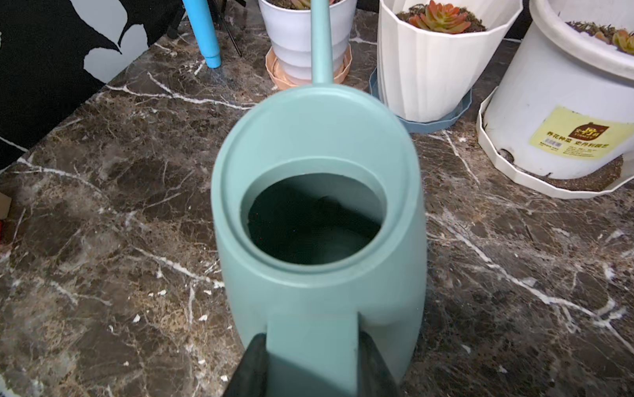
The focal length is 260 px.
### What's the camera's distance to the point at (417, 55)? Tell me briefly.
26.6 cm or so.

### Which of the point at (128, 56) or the point at (41, 308) is the shorter distance from the camera? Tell me briefly.
The point at (41, 308), it seems.

### camera to the point at (141, 80) distance pls
Tell me briefly.
The camera is 43.4 cm from the point at (141, 80).

### Tell me the distance from the camera to the point at (578, 80). Tell me briefly.
It's roughly 22.3 cm from the lens.

### Let me know the depth of the point at (512, 332). Tell me briefly.
The depth is 24.5 cm.

### If I'm looking through this camera, how far away is the point at (186, 346)? Tell me briefly.
Close to 24.9 cm.

